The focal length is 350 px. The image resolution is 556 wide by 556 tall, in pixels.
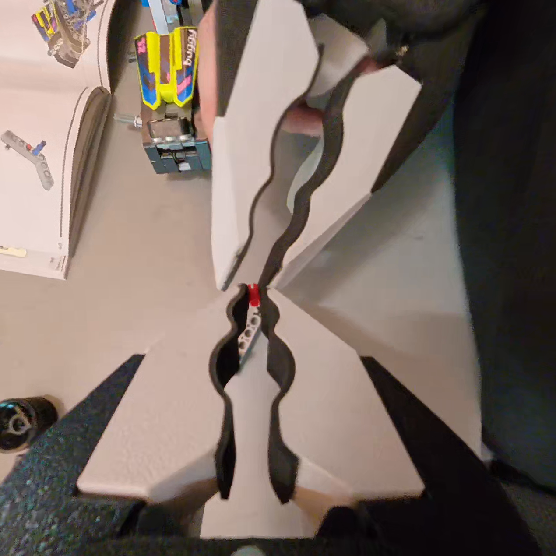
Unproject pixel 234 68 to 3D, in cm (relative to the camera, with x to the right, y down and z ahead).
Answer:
(-1.6, -6.8, 12.9)

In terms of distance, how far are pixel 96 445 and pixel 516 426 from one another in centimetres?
20.4

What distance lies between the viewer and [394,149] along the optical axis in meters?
0.150

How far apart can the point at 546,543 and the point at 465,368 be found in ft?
0.400

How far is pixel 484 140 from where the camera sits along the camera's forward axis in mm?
211

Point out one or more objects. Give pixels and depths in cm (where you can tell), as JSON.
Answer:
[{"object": "partly built model car", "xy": [170, 57], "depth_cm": 20.5}, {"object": "table", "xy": [127, 316], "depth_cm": 21.7}, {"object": "grey holed beam", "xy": [248, 334]}, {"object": "small red pin", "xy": [254, 293]}, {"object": "open instruction booklet", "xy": [13, 161], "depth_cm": 22.7}]

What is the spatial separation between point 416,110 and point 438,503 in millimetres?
138

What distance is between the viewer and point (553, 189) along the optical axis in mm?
163

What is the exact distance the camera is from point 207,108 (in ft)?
0.539

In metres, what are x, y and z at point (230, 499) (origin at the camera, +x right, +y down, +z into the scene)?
(-0.028, 0.128, 0.184)

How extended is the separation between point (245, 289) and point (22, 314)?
0.594ft

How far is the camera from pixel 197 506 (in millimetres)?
65

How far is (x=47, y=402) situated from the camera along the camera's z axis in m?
0.198

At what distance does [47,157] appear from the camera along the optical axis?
0.740 ft

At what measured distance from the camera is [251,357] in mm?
208
